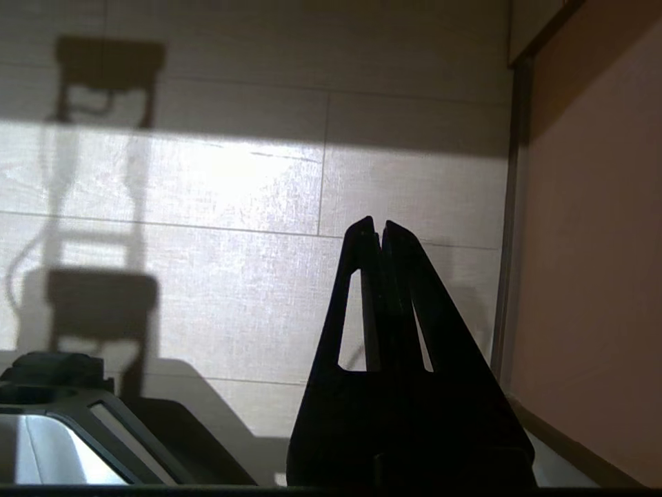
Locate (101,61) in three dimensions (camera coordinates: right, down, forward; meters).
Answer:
(-0.304, -0.249, 0.597)

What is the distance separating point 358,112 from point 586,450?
0.46 m

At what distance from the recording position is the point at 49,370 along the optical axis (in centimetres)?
48.1

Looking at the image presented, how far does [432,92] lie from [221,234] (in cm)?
34.2

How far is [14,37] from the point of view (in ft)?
1.96

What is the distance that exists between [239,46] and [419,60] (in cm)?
24.4

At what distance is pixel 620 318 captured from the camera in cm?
35.7

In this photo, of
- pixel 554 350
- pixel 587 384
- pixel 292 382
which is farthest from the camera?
pixel 292 382

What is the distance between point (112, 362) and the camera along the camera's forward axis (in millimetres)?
586

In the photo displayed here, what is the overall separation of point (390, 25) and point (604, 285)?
1.423 feet

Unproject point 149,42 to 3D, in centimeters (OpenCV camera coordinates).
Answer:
(-24.2, -27.5, 59.9)

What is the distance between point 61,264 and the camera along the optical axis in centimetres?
58.9

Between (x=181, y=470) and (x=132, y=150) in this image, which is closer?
(x=181, y=470)

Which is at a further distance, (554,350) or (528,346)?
(528,346)

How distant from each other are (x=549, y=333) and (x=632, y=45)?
0.28 metres

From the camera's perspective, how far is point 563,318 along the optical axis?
443 millimetres

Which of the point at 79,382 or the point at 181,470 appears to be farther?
the point at 79,382

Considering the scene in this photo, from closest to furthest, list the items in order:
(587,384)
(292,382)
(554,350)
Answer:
(587,384)
(554,350)
(292,382)

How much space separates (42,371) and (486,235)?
0.55m

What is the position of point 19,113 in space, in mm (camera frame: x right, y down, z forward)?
(-409, -177, 594)

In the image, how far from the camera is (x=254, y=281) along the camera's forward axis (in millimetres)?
590

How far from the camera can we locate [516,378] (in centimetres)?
52.9

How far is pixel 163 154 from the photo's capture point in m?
0.59
